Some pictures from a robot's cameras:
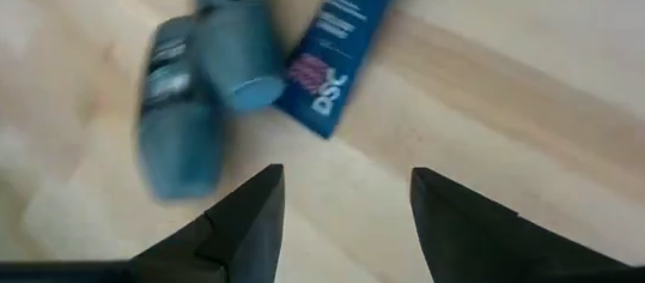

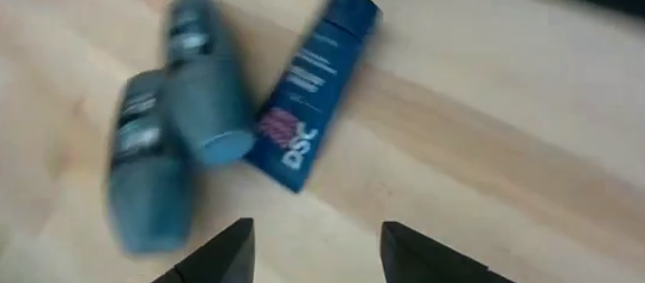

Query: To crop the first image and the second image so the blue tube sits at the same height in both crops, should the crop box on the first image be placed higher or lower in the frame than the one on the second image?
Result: higher
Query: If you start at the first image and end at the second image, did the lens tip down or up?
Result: up
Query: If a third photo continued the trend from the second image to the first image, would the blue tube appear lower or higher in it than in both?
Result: higher
